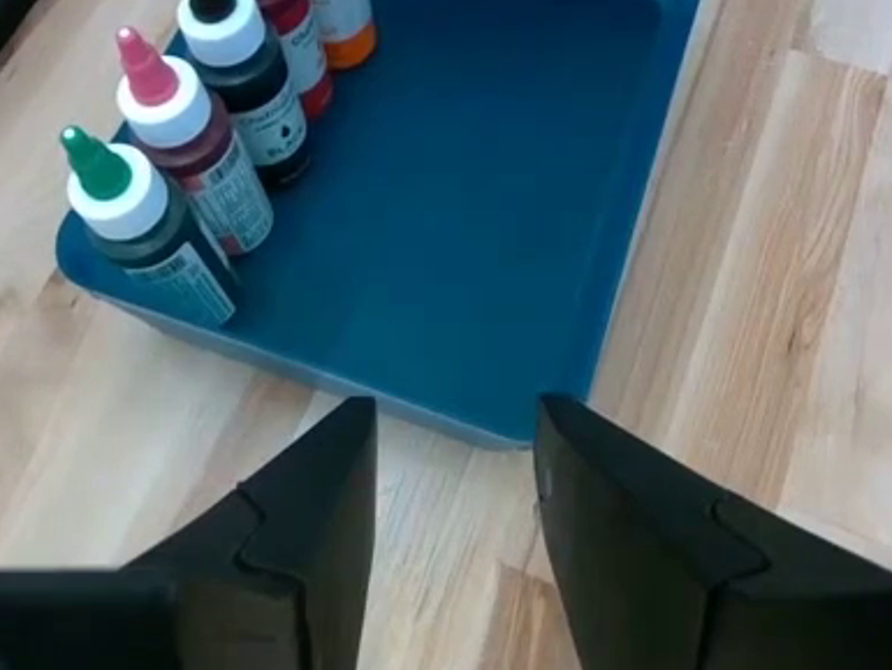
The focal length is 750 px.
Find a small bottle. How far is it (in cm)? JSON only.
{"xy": [147, 232], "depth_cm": 23.8}
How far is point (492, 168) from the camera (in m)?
0.332
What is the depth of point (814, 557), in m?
0.060
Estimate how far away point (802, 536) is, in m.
0.064
